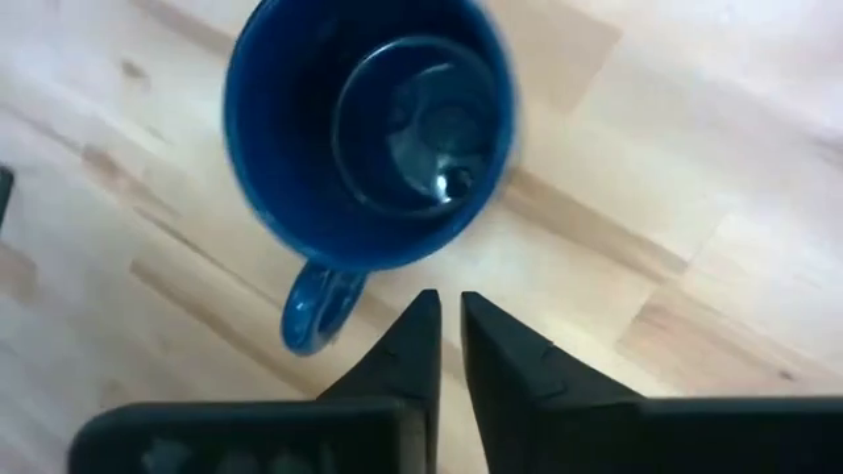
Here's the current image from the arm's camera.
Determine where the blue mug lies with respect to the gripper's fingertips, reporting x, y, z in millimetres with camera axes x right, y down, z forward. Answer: (-32, -85, 83)
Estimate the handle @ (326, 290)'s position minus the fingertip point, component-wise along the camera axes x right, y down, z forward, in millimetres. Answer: (-47, 3, 61)
